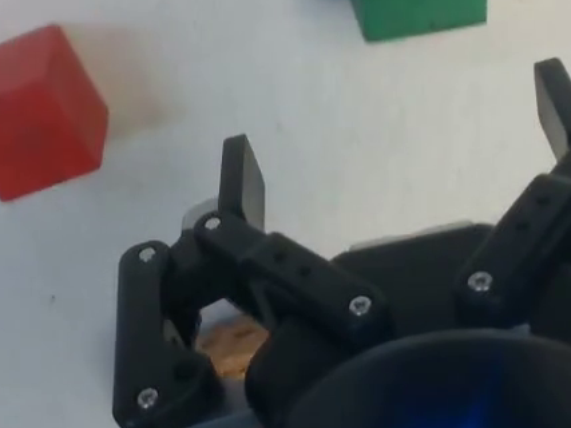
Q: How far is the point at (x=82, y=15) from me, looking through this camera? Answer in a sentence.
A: From the viewpoint of this photo, the point at (x=82, y=15) is 364 millimeters away.
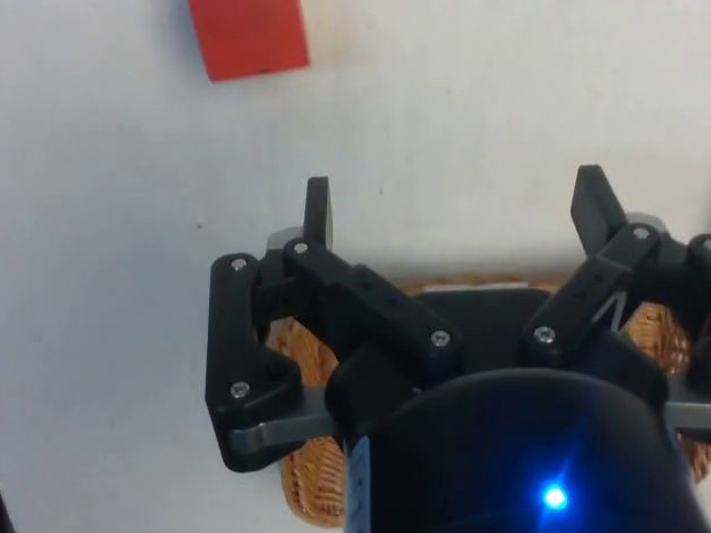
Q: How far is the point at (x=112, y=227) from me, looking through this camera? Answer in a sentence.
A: From the viewpoint of this photo, the point at (x=112, y=227) is 424 millimeters away.
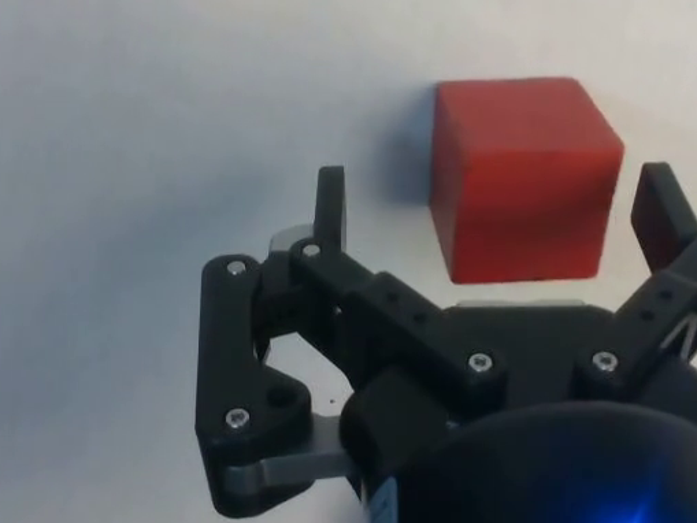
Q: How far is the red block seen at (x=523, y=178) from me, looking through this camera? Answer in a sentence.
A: From the viewpoint of this photo, the red block seen at (x=523, y=178) is 244 millimeters away.
